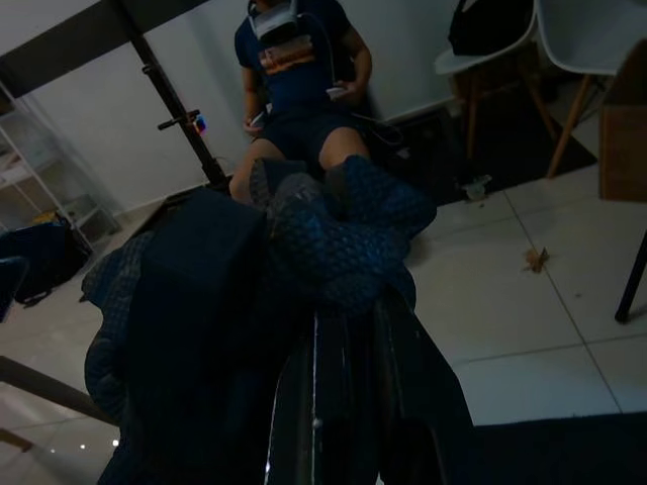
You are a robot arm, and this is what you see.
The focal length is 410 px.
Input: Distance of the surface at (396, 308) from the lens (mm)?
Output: Around 81 mm.
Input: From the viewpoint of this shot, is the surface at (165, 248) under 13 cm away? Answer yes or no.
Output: Yes
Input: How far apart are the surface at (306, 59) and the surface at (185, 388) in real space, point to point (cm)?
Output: I'd say 144.5 cm.
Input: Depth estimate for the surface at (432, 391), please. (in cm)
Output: Around 6.9 cm.
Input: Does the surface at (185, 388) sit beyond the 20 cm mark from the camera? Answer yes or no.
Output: No
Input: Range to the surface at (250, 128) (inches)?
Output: It's about 57.8 in away.
